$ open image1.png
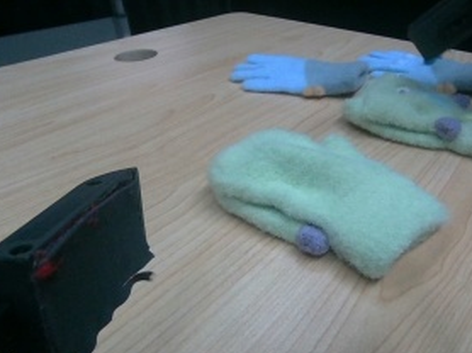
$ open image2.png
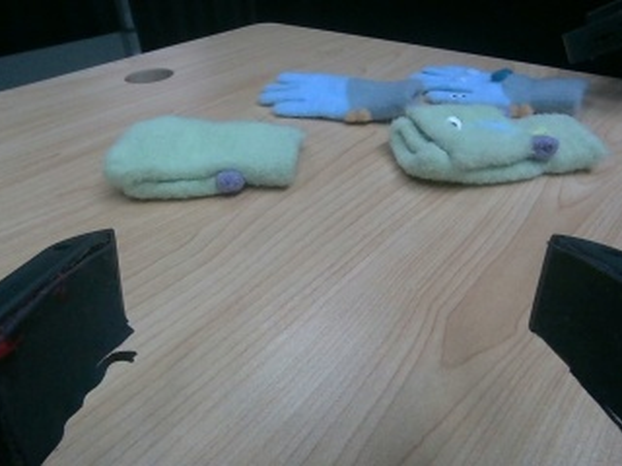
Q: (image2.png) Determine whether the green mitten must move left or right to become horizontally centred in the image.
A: Right.
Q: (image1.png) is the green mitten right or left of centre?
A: Right.
